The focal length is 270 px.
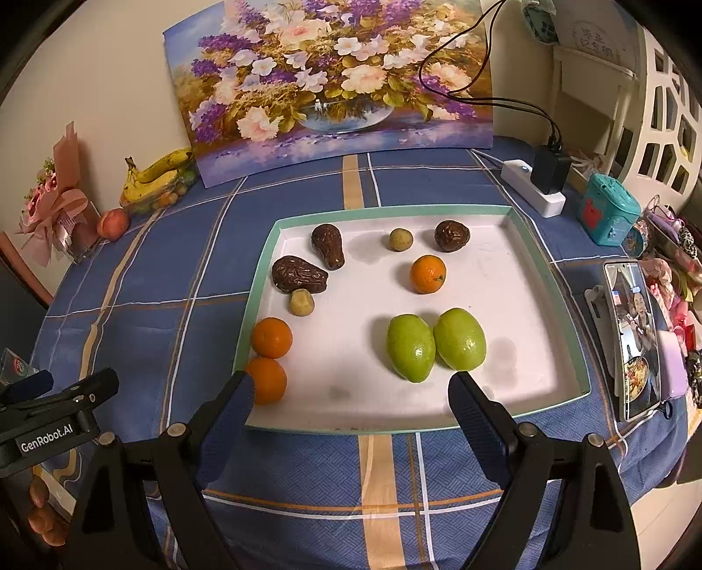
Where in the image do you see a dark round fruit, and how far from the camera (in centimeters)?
(452, 236), 25.0 centimeters

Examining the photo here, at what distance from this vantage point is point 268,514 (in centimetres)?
14.8

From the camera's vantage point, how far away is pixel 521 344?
0.661ft

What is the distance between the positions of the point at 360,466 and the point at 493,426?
0.438ft

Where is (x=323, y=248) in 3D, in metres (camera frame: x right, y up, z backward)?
(-0.027, 0.053, -0.270)

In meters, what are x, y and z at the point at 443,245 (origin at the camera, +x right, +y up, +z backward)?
(0.096, 0.057, -0.261)

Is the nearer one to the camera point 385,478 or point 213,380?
point 385,478

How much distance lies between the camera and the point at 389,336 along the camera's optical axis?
0.197m

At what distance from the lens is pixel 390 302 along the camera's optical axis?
0.808 ft

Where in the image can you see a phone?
(632, 338)

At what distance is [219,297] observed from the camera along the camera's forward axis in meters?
0.283

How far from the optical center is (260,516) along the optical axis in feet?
0.483

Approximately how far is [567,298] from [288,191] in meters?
0.399

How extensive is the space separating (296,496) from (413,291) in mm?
205

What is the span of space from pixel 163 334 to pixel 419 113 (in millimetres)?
514

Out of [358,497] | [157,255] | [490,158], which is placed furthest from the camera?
[490,158]

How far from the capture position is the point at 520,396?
0.582 feet

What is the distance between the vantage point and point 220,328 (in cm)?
25.8

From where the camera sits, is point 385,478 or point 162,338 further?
point 162,338
